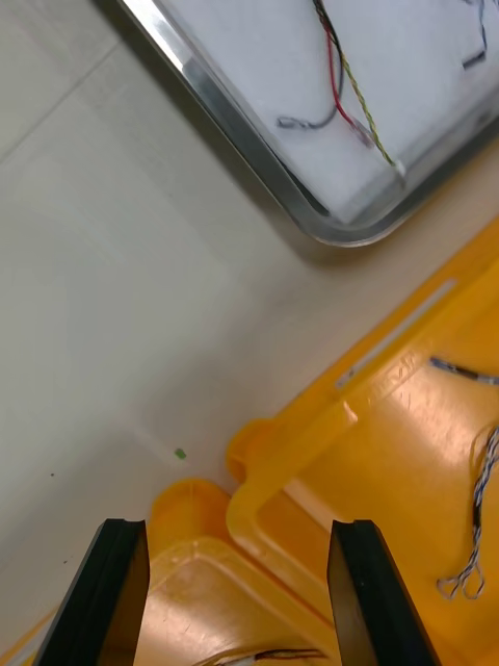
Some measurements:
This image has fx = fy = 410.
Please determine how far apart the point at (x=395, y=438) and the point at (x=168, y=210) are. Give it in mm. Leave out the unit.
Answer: 214
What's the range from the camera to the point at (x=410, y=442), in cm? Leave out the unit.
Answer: 28.9
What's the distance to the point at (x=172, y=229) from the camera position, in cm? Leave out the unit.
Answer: 23.4
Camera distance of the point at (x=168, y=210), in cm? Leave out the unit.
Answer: 23.1
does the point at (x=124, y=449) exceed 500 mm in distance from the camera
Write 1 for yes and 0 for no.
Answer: 0
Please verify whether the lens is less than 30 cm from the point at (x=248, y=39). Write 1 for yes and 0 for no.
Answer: 1
